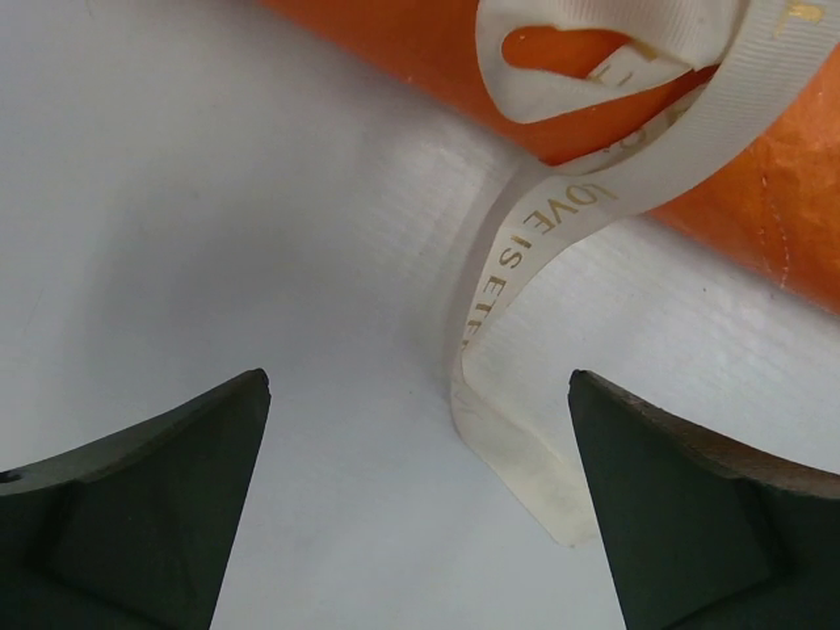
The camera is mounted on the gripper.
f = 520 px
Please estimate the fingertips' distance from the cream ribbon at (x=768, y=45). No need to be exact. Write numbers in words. four inches
